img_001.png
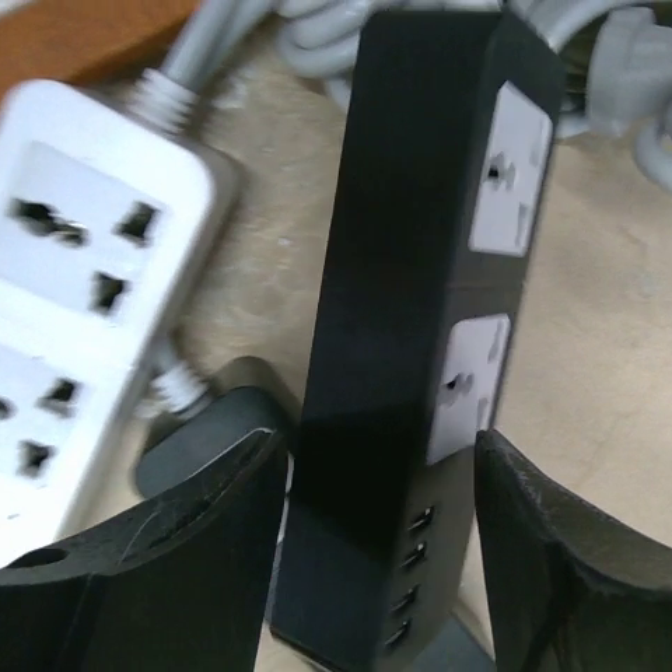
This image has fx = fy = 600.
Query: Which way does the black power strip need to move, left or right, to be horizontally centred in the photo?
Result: left
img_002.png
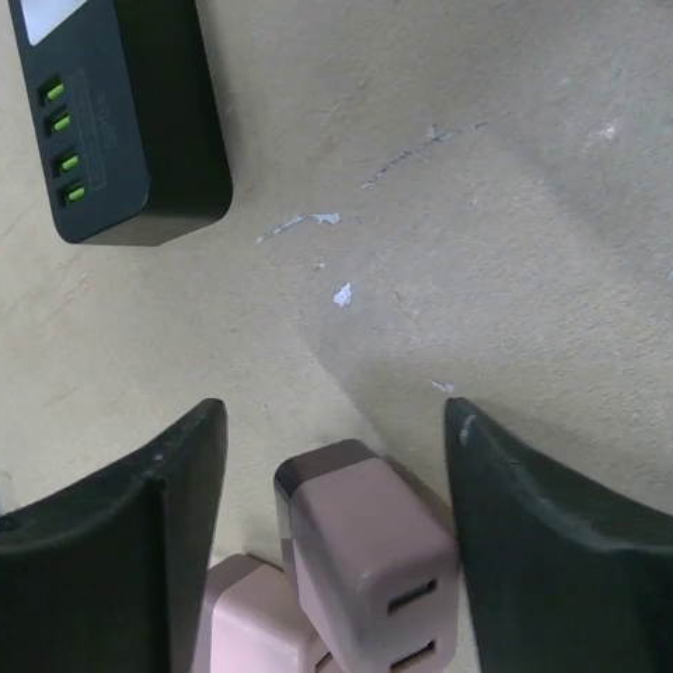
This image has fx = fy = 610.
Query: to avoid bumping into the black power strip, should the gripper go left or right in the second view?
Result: right
